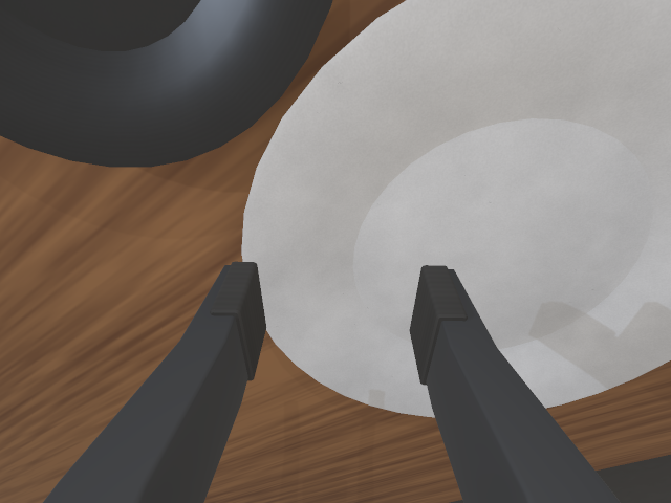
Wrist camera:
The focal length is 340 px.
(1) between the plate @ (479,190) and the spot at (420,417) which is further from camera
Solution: The spot at (420,417) is deeper.
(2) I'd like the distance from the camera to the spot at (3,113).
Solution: Estimated at 125mm.
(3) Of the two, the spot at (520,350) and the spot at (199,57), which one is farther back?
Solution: The spot at (520,350) is the farther one.
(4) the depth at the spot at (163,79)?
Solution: Somewhere near 124mm.
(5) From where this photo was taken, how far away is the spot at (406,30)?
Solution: Looks like 107mm.
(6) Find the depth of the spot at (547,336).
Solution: Maybe 206mm.
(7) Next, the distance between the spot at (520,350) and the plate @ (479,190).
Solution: About 119mm apart.
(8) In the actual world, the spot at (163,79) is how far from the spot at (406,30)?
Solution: They're about 86mm apart.
